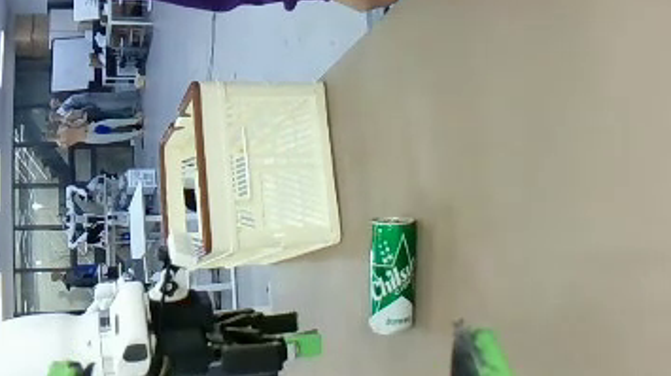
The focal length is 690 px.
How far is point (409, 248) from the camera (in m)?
0.709
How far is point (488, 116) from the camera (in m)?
0.596
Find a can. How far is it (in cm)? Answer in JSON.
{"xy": [392, 273], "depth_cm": 71.1}
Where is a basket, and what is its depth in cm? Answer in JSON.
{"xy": [263, 176], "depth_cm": 86.9}
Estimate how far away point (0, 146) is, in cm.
467.9
